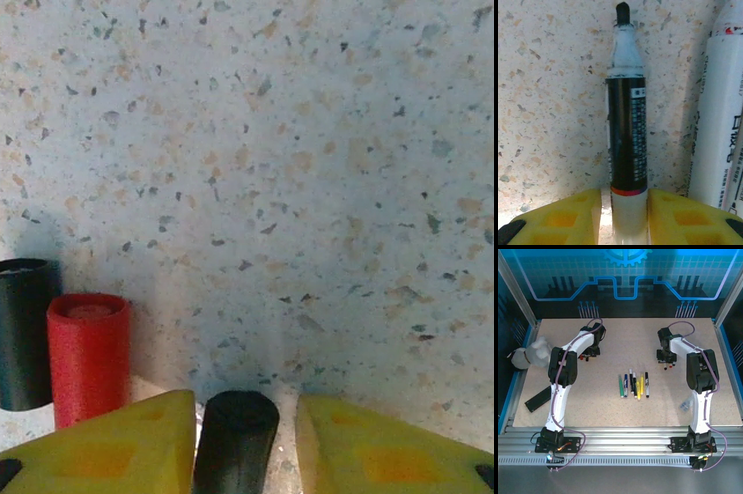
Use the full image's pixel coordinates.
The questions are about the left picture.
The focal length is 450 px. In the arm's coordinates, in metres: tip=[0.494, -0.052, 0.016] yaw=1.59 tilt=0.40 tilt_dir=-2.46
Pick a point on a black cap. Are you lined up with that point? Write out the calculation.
Black cap: pixel (234, 455)
Going straight down, the gripper lands at: (245, 417)
Error right in the image ≈ 0.001 m
Error up in the image ≈ -0.002 m
Image right, in the arm's axes = (cos(yaw), sin(yaw)) = (cos(1.59), sin(1.59)) = (-0.019, 1.000)
Image up, in the arm's axes = (-sin(yaw), cos(yaw)) = (-1.000, -0.019)
Move = error right × image right + error up × image up = 0.001 × (-0.019, 1.000) + (-0.002) × (-1.000, -0.019) = (0.002, 0.001) m
Goal = tip + move = (0.494, -0.052) + (0.002, 0.001) = (0.496, -0.051) m
Distance to move = √(0.002² + 0.001²) = 0.002 m
Lined up (within 0.02 m)? 0.002 < 0.02, so yes
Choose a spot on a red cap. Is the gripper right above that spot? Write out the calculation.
Red cap: pixel (88, 356)
Going straight down, the gripper lands at: (245, 417)
Error right in the image ≈ -0.029 m
Error up in the image ≈ 0.015 m
Image right, in the arm's axes = (cos(yaw), sin(yaw)) = (cos(1.59), sin(1.59)) = (-0.019, 1.000)
Image up, in the arm's axes = (-sin(yaw), cos(yaw)) = (-1.000, -0.019)
Move = error right × image right + error up × image up = -0.029 × (-0.019, 1.000) + 0.015 × (-1.000, -0.019) = (-0.014, -0.029) m
Goal = tip + move = (0.494, -0.052) + (-0.014, -0.029) = (0.480, -0.081) m
Distance to move = √((-0.014)² + (-0.029)²) = 0.032 m
Lined up (within 0.02 m)? 0.032 ≥ 0.02, so no
